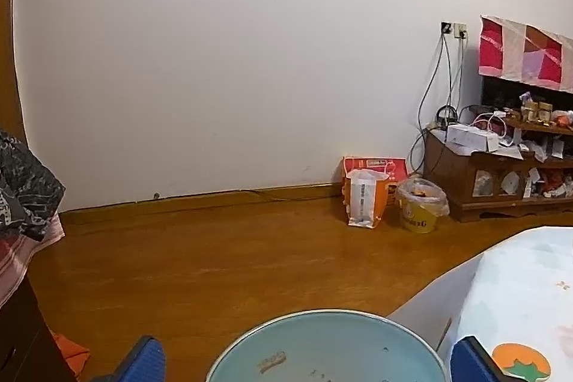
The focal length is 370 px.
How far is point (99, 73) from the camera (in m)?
1.636
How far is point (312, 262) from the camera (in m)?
1.611
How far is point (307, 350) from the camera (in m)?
0.416
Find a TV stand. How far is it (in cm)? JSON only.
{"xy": [517, 169], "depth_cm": 181.6}
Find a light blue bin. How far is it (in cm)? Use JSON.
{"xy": [247, 373], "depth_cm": 37.6}
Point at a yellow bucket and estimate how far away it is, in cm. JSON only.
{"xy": [419, 212], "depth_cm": 172.3}
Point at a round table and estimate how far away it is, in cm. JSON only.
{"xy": [517, 301], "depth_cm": 38.2}
